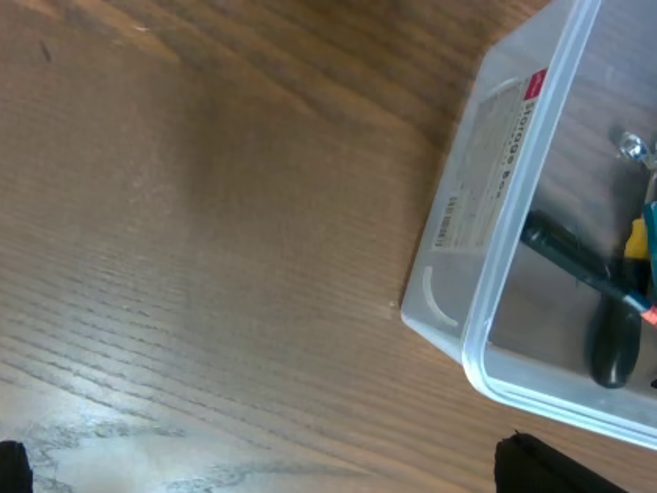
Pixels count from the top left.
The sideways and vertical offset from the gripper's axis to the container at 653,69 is 22.1 centimeters right and 5.5 centimeters up.
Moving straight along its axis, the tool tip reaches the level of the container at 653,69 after 25.3 centimeters.
